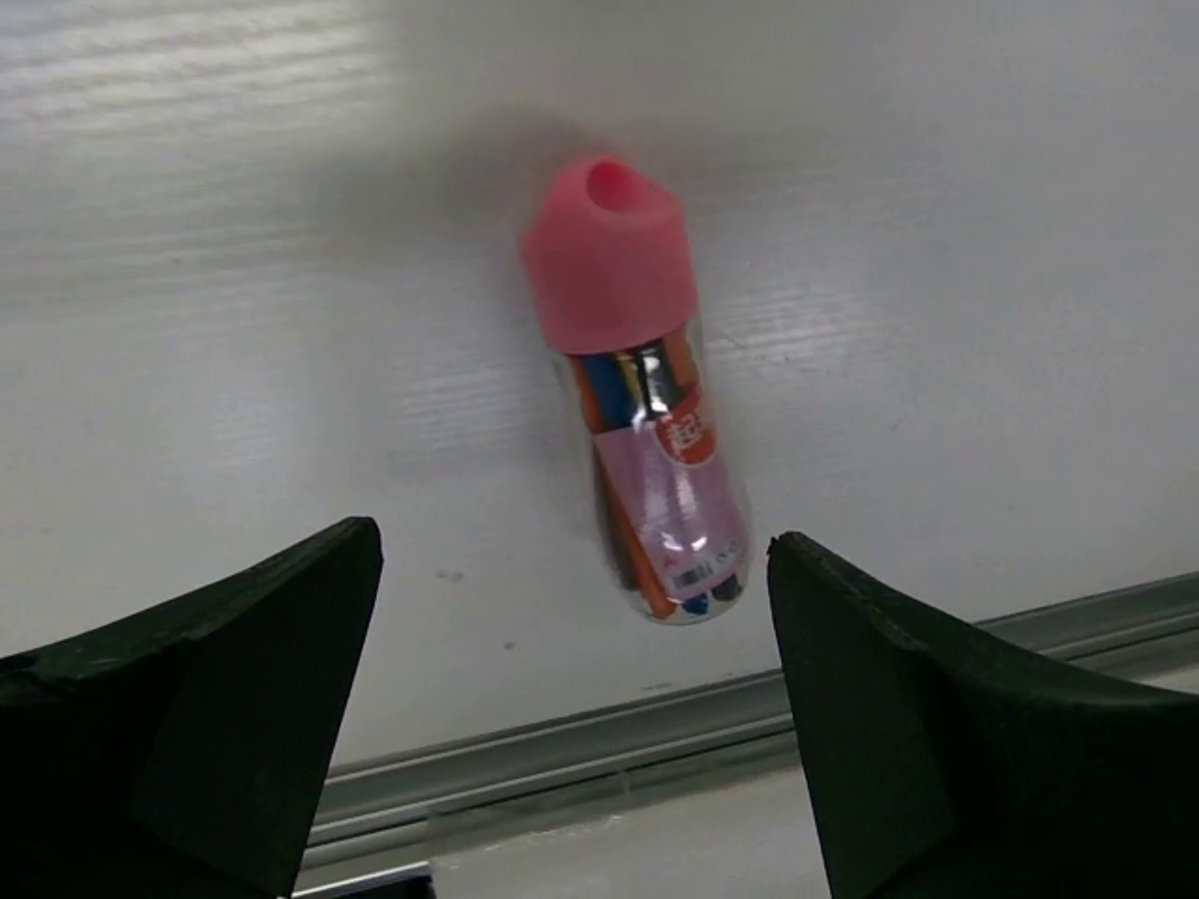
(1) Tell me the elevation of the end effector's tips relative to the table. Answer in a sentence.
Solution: The tips are 3.3 inches up.
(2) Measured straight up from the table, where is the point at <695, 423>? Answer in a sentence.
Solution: It's 1.5 inches up.
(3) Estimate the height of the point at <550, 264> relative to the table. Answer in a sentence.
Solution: Its height is 1.3 inches.
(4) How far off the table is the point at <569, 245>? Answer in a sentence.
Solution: Its height is 1.4 inches.
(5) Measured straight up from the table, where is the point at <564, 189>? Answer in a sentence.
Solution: It's 1.1 inches up.
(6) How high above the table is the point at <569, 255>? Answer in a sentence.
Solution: Its height is 1.4 inches.
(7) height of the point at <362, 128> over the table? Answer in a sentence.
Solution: Its height is 0.0 inches.
